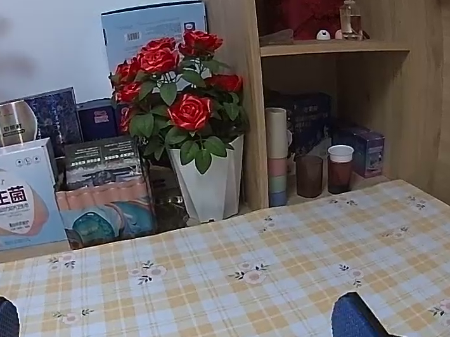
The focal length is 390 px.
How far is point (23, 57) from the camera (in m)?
0.995
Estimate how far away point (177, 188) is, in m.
1.085
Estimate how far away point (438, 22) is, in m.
0.750
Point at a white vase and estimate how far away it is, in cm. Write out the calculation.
Position in the image: (208, 194)
Endpoints: (180, 187), (240, 176)
Size in the image = √((240 - 180)² + (187 - 176)²) = 61 px
Physical size ≈ 13.6 cm
Depth = focal length × physical size / size in the image = 390 × 13.6 / 61 = 87.0 cm
